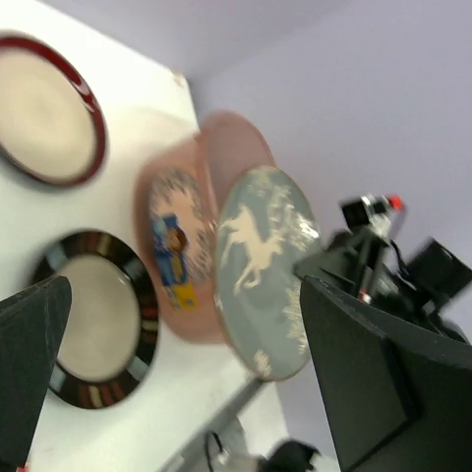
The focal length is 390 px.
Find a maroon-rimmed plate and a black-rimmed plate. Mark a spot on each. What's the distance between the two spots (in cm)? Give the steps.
Maroon-rimmed plate: pixel (37, 110), depth ≈ 49.2 cm
Black-rimmed plate: pixel (110, 338), depth ≈ 50.8 cm
Offset in the image plane ≈ 31.1 cm
Depth offset = 50.8 - 49.2 = 1.6 cm
Distance = √(offset in the image plane² + depth offset²) = √(31.1² + 1.6²) = 31.1 cm
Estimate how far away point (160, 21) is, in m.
0.674
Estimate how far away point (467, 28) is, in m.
0.667
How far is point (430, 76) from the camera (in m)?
0.702
